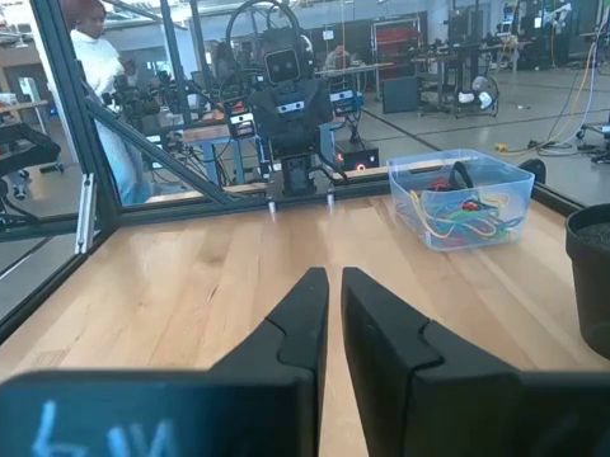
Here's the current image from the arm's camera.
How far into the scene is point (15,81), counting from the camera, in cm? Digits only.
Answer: 349.5
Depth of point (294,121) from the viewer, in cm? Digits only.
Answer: 56.2
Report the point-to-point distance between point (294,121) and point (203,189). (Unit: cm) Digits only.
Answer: 26.3
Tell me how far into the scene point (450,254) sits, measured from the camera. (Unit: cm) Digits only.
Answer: 51.6
